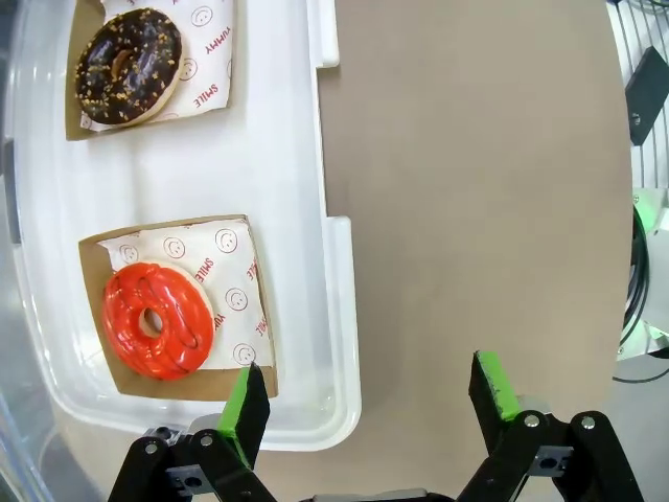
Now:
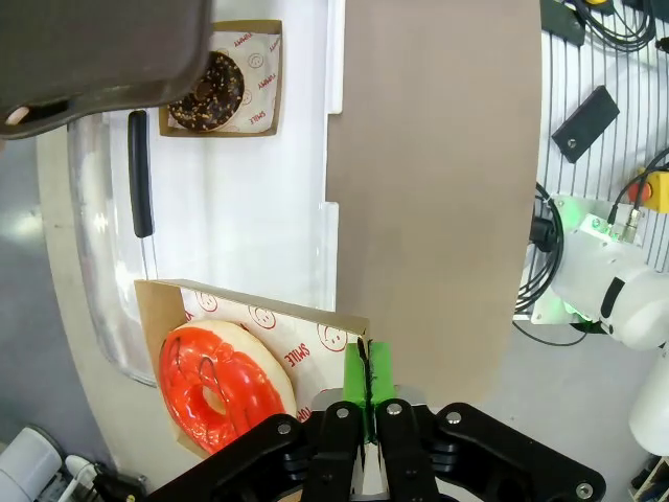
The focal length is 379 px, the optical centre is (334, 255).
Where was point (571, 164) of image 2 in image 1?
[637, 147]
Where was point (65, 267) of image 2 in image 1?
hidden
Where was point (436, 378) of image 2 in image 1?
hidden
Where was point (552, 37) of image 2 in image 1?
out of view
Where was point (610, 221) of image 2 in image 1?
out of view
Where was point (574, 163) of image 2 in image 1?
[640, 145]
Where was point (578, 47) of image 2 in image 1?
[616, 4]
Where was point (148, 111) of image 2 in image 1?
[63, 114]
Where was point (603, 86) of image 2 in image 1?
[652, 47]
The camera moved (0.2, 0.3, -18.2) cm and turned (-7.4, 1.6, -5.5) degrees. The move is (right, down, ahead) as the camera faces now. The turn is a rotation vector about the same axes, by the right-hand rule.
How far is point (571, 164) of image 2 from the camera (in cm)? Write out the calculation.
Match in image 1: (637, 147)
Lens distortion: too large to triangulate
Depth by eye ≈ 54.4 cm
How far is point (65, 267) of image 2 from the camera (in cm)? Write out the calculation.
Match in image 1: hidden, so can't triangulate
Depth by eye ≈ 145.1 cm
